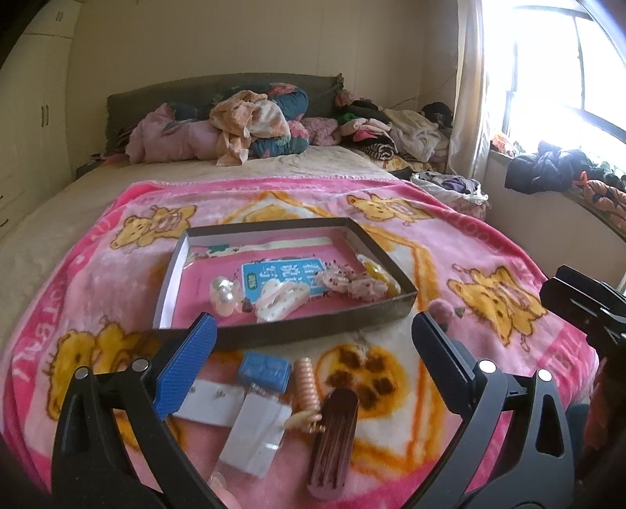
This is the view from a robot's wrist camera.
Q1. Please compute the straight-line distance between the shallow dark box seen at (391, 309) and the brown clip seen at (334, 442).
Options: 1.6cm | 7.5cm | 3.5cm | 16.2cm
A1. 16.2cm

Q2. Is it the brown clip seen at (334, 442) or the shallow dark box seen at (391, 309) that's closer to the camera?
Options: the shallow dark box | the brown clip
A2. the brown clip

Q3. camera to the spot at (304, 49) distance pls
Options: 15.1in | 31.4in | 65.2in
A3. 65.2in

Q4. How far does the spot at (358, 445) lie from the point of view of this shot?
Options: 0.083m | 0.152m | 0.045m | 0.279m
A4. 0.152m

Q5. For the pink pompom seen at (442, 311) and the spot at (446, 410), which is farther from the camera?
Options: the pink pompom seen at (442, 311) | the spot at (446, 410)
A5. the pink pompom seen at (442, 311)

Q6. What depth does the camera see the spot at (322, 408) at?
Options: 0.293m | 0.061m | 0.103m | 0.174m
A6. 0.174m

